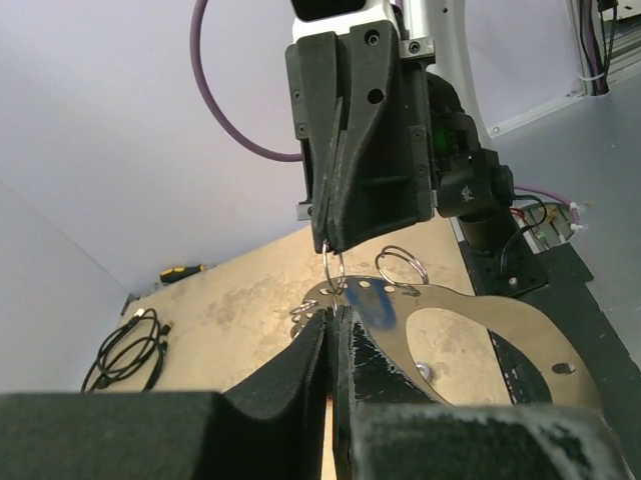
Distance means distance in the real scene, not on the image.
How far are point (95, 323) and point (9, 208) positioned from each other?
0.269 metres

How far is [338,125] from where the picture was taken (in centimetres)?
19.8

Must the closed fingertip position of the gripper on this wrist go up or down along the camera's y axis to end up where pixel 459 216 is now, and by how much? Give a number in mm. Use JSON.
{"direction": "up", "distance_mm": 54}

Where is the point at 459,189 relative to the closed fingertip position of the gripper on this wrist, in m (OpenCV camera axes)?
(0.145, -0.080, 0.311)

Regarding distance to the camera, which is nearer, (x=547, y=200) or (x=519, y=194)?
(x=547, y=200)

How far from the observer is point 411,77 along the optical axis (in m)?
0.229

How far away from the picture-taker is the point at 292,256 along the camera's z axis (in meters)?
0.782

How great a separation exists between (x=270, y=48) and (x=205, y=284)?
1.485 feet

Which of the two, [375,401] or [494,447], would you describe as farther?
[375,401]

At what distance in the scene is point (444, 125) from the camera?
1.110 ft

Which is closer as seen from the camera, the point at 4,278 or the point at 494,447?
the point at 494,447

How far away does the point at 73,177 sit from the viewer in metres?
0.862

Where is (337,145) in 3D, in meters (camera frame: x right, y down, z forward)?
(0.008, -0.041, 0.190)

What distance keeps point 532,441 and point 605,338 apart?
1.438ft

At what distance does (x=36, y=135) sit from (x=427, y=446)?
955 mm

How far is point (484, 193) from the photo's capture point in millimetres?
453

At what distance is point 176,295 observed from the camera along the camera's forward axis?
89.8cm

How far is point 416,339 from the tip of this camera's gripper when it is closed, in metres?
0.387

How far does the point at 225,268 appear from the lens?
0.875m

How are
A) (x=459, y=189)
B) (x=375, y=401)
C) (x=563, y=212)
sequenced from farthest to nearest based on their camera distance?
(x=563, y=212), (x=459, y=189), (x=375, y=401)

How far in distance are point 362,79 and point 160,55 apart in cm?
61.7

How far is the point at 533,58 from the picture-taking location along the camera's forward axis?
0.673 metres

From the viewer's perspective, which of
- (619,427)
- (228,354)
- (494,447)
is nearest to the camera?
(494,447)

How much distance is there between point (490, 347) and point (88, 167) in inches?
30.48

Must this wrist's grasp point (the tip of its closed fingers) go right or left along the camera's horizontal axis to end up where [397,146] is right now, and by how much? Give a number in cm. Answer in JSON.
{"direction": "right", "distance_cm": 3.3}

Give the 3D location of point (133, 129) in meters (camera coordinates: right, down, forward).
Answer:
(-0.327, -0.195, 0.794)

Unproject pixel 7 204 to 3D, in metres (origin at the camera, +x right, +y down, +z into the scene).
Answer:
(-0.584, -0.067, 0.863)
